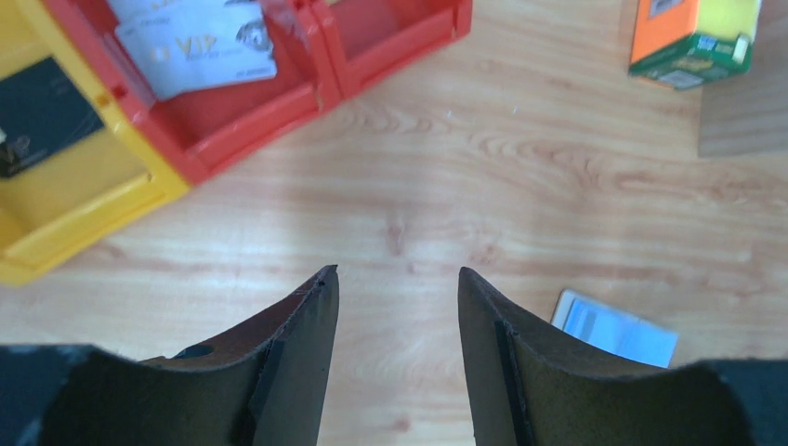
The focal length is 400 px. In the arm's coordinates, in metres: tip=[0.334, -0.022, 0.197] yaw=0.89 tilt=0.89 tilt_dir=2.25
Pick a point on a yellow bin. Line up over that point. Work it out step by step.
Yellow bin: at (50, 192)
Spot straight below the gripper: (338, 241)
Gap right in the image ≈ -0.198 m
Gap up in the image ≈ 0.034 m
Image right, in the arm's axes = (cos(yaw), sin(yaw)) = (cos(0.89), sin(0.89)) = (0.629, 0.777)
Image up, in the arm's axes = (-sin(yaw), cos(yaw)) = (-0.777, 0.629)
Move = gap right × image right + gap up × image up = -0.198 × (0.629, 0.777) + 0.034 × (-0.777, 0.629) = (-0.151, -0.132) m
Goal = tip + move = (0.334, -0.022) + (-0.151, -0.132) = (0.183, -0.154) m
Distance to move = √((-0.151)² + (-0.132)²) = 0.201 m
Lined up before moving (within 0.02 m)? 0.201 ≥ 0.02, so no
